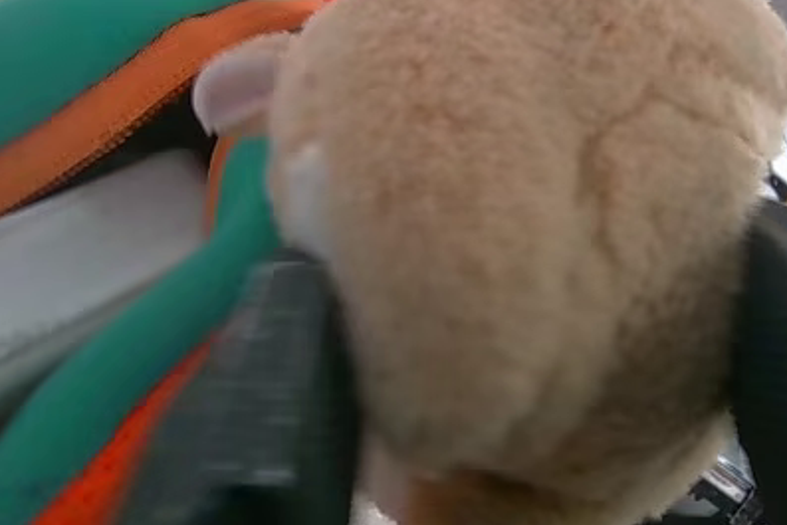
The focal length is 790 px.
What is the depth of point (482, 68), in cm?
8.1
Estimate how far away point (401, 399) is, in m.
0.078
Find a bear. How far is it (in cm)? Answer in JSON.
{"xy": [522, 246], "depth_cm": 7.4}
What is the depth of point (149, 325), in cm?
9.6
